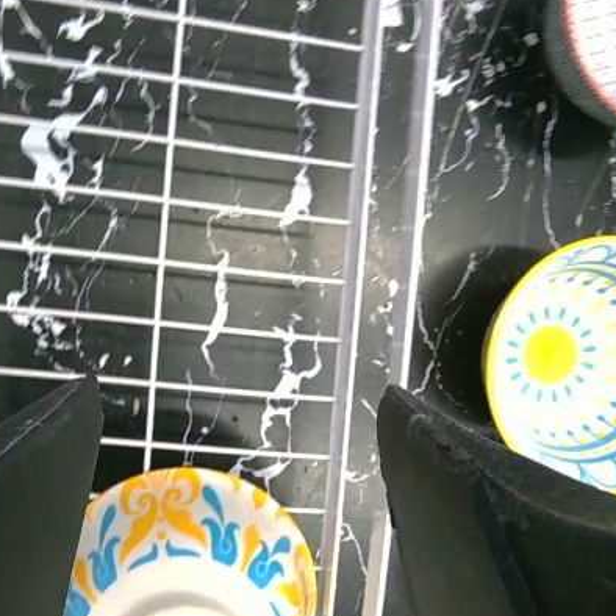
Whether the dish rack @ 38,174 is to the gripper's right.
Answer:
Nope.
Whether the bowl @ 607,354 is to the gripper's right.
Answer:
Yep.
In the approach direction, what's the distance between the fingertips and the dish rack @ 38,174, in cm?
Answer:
Roughly 16.4 cm.
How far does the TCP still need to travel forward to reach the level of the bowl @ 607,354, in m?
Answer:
Roughly 0.116 m.
